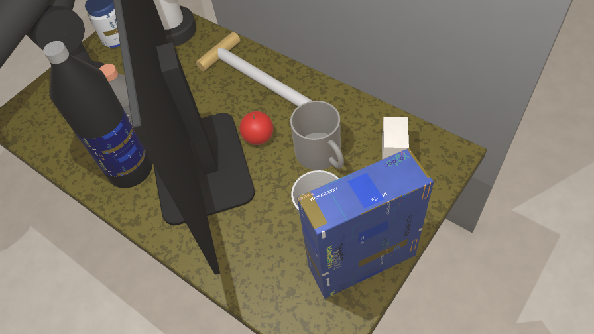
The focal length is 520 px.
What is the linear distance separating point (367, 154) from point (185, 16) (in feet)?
1.768

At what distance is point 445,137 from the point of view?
3.228 ft

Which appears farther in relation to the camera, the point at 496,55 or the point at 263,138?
the point at 496,55

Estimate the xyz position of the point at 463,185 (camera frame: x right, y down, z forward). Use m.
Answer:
(0.294, 0.033, 0.925)

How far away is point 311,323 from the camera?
81.1 cm

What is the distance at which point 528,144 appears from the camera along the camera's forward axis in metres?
1.757

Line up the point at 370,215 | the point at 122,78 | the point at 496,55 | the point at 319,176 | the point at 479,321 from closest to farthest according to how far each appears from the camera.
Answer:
1. the point at 370,215
2. the point at 319,176
3. the point at 122,78
4. the point at 496,55
5. the point at 479,321

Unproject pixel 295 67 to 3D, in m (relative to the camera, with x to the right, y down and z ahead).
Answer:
(-0.004, -0.213, 1.118)

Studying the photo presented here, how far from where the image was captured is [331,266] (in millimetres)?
741

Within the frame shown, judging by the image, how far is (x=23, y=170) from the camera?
187.7cm

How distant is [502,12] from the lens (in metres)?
0.978

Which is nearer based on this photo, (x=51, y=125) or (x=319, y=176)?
(x=319, y=176)

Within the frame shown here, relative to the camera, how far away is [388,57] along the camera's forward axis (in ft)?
4.121

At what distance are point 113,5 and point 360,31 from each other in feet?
1.838

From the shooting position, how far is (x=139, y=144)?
0.943m

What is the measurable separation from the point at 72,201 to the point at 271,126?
3.582 feet

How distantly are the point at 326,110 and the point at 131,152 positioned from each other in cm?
35.3

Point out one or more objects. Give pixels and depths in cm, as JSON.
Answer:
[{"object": "block", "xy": [394, 136], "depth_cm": 91.3}, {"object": "jar", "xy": [103, 21], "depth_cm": 113.2}, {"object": "mug", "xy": [315, 126], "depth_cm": 99.7}, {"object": "hammer", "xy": [248, 69], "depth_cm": 109.3}]
